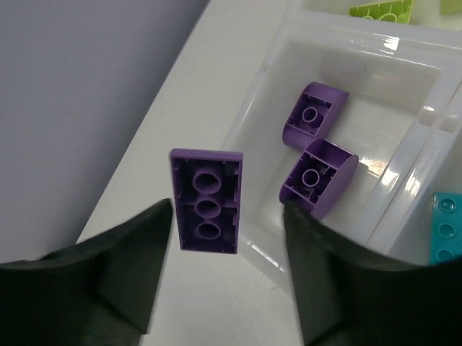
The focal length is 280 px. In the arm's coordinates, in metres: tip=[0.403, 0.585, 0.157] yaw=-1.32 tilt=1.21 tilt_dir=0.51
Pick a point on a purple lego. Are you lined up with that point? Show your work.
Purple lego: pixel (207, 201)
Where the gripper would land if lowered straight down: (226, 206)
Gap right in the image: about 0.005 m, ignoring height (the point only appears left of the landing spot because of the viewpoint)
Gap up in the image: about 0.000 m
Image right, in the arm's axes = (cos(yaw), sin(yaw)) = (cos(-1.32), sin(-1.32)) = (0.248, -0.969)
Image up, in the arm's axes = (-sin(yaw), cos(yaw)) = (0.969, 0.248)
Move = gap right * image right + gap up * image up = 0.005 * (0.248, -0.969) + 0.000 * (0.969, 0.248) = (0.001, -0.005) m
Goal = tip + move = (0.403, 0.585) + (0.001, -0.005) = (0.404, 0.580) m
Length of the move = sqrt(0.001^2 + (-0.005)^2) = 0.005 m
Lined up (within 0.02 m)? 0.005 < 0.02, so yes
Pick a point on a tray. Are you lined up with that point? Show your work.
Tray: pixel (253, 94)
Where the gripper would land if lowered straight down: (226, 206)
Gap right in the image: about -0.006 m, ignoring height (the point only appears right of the landing spot because of the viewpoint)
Gap up in the image: about 0.086 m
Image right, in the arm's axes = (cos(yaw), sin(yaw)) = (cos(-1.32), sin(-1.32)) = (0.248, -0.969)
Image up, in the arm's axes = (-sin(yaw), cos(yaw)) = (0.969, 0.248)
Move = gap right * image right + gap up * image up = -0.006 * (0.248, -0.969) + 0.086 * (0.969, 0.248) = (0.082, 0.027) m
Goal = tip + move = (0.403, 0.585) + (0.082, 0.027) = (0.485, 0.612) m
Length of the move = sqrt(0.082^2 + 0.027^2) = 0.086 m
Lined up (within 0.02 m)? 0.086 >= 0.02, so no
